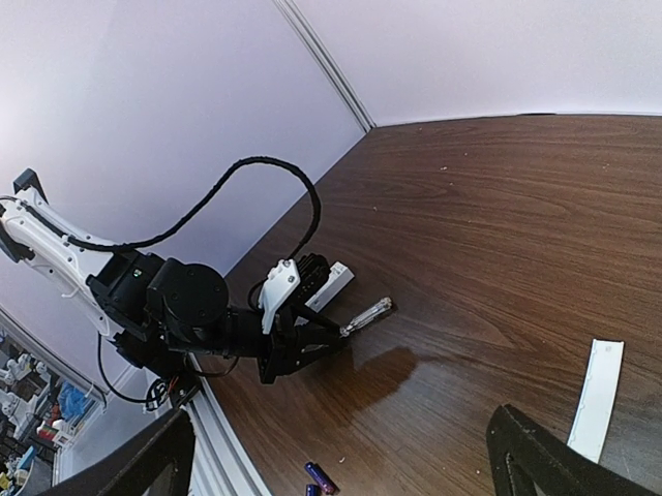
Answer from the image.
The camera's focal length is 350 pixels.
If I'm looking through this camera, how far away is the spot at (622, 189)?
325 millimetres.

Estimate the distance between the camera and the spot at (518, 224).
395 millimetres.

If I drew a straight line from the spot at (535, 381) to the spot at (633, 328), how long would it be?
104 millimetres.

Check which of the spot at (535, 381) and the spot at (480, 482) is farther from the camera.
The spot at (535, 381).

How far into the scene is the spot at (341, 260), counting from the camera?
552 millimetres.

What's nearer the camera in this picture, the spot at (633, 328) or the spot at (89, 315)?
The spot at (633, 328).

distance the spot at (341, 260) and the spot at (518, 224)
273 millimetres.

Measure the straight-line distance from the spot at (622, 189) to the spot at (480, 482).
362 millimetres.

